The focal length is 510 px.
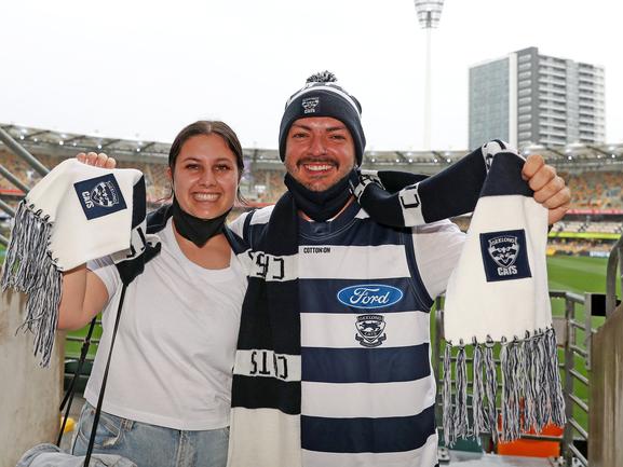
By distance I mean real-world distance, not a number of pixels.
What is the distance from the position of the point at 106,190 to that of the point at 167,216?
27 centimetres

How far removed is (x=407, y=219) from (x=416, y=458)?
2.35ft

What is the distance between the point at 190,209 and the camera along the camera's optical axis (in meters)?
1.56

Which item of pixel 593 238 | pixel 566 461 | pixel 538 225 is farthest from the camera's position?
pixel 593 238

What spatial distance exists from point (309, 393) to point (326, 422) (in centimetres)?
10

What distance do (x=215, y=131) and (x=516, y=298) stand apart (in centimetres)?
99

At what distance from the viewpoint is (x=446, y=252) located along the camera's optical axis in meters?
1.61

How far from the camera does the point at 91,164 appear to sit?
1487 mm

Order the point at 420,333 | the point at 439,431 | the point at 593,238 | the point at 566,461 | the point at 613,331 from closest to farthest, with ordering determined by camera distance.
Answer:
the point at 420,333 < the point at 613,331 < the point at 566,461 < the point at 439,431 < the point at 593,238

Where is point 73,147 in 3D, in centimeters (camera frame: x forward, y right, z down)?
(2819, -1326, -483)

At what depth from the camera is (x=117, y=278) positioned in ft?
4.96

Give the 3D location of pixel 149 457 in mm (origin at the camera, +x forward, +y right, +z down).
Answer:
(1333, -426, 590)

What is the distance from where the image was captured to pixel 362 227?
1647 millimetres

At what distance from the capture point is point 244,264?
1624mm

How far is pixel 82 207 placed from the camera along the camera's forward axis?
1.40 m

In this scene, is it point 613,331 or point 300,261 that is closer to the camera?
point 300,261

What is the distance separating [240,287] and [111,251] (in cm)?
40

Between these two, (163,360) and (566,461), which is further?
(566,461)

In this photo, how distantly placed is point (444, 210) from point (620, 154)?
32.0 m

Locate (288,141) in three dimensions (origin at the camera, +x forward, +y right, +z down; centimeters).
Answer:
(173, -8, -31)

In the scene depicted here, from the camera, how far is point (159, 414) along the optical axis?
1.35m

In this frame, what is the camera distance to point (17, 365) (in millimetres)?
2407

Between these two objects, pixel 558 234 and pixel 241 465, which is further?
pixel 558 234
